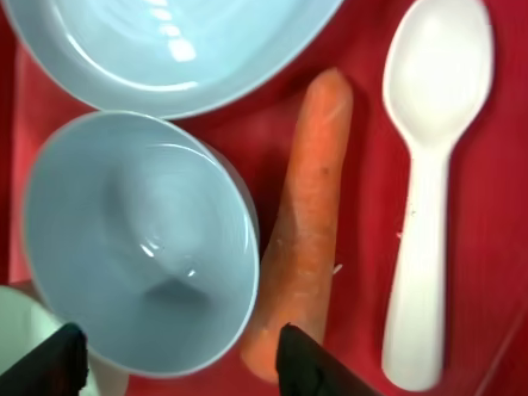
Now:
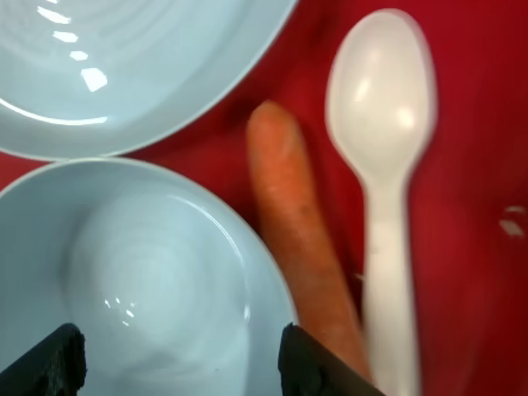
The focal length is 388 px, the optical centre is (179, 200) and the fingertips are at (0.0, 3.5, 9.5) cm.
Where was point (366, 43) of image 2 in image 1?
[426, 13]
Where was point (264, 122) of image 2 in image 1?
[322, 87]
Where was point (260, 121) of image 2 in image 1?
[319, 86]
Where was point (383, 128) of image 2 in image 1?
[434, 96]
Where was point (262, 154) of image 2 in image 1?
[310, 115]
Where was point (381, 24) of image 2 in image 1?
out of view
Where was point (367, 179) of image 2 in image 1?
[412, 145]
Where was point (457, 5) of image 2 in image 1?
out of view
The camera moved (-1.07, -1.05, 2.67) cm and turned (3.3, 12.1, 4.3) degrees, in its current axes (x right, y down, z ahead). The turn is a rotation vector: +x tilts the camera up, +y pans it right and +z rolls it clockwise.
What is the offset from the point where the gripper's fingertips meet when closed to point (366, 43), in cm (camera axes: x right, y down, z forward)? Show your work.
Same point in image 1: (426, 13)
Lens distortion: small
Corrected for the turn = (426, 13) rotated by (-3.3, -12.1, -4.3) degrees = (307, 43)
Parallax in x = 307 - 366 = -59 px
Pixels from centre = 307 - 179 = 128 px
Depth = (focal length * move right - pixels from centre * move ahead) / parallax = (388 * (-1.07) - 128 * 2.67) / (-59) = (-415.16 - 341.76) / (-59) = -756.92 / (-59) = 12.8 cm
Right of the camera = (x - centre x) * depth / focal length = (366 - 179) * 12.8 / 388 = 6.2 cm
Down from the camera = (y - centre y) * depth / focal length = (43 - 200) * 12.8 / 388 = -5.2 cm
From the fingertips = (right, down, depth) - fingertips = (6.2, -5.2, 12.8) - (0.0, 3.5, 9.5) = (6.2, -8.7, 3.3) cm
Is that point where the fingertips would close? no
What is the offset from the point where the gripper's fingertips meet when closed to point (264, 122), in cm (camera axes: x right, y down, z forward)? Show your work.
Same point in image 1: (322, 87)
Lens distortion: small
Corrected for the turn = (322, 87) rotated by (-3.3, -12.1, -4.3) degrees = (226, 109)
Parallax in x = 226 - 264 = -38 px
Pixels from centre = 226 - 179 = 47 px
Depth = (focal length * move right - pixels from centre * move ahead) / parallax = (388 * (-1.07) - 47 * 2.67) / (-38) = (-415.16 - 125.49) / (-38) = -540.65 / (-38) = 14.2 cm
Right of the camera = (x - centre x) * depth / focal length = (264 - 179) * 14.2 / 388 = 3.1 cm
Down from the camera = (y - centre y) * depth / focal length = (122 - 200) * 14.2 / 388 = -2.9 cm
From the fingertips = (right, down, depth) - fingertips = (3.1, -2.9, 14.2) - (0.0, 3.5, 9.5) = (3.1, -6.4, 4.7) cm
Is that point where the fingertips would close? no
